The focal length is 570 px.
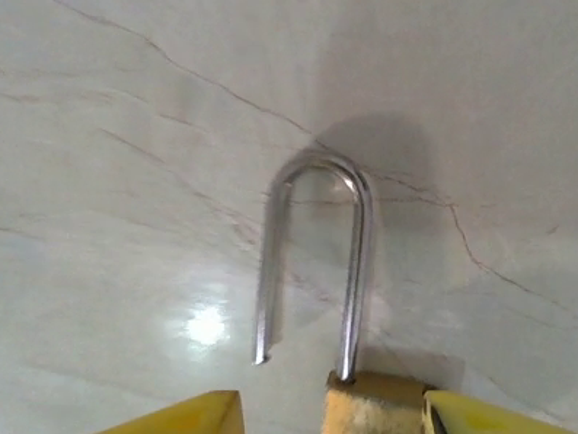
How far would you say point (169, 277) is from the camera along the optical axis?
147mm

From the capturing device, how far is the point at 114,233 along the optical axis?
0.479 ft

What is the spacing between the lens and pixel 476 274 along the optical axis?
13.2 cm

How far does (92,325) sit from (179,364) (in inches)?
1.00

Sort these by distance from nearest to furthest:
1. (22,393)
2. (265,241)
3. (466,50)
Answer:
(466,50) < (265,241) < (22,393)

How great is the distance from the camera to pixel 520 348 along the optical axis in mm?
136

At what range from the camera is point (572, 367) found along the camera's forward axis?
0.135 meters

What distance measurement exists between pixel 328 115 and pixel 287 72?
1.3 cm

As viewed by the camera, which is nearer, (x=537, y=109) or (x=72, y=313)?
(x=537, y=109)

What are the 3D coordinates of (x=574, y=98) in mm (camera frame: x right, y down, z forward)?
(61, -25, 117)

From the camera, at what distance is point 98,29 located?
13.2 cm

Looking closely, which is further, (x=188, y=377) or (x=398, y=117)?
(x=188, y=377)

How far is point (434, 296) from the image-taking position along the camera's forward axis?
0.136 m

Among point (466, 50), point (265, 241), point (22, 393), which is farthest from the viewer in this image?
point (22, 393)

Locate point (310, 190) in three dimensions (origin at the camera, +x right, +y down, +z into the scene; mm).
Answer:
(5, -6, 133)

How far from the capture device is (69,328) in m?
0.157

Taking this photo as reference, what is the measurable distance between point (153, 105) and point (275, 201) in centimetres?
3.6

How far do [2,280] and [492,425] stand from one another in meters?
0.131

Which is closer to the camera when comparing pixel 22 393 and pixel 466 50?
pixel 466 50

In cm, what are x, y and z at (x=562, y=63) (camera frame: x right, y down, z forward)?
(5.7, -3.2, 11.6)

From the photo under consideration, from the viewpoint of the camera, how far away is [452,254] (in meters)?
0.132

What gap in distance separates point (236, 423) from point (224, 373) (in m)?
0.063
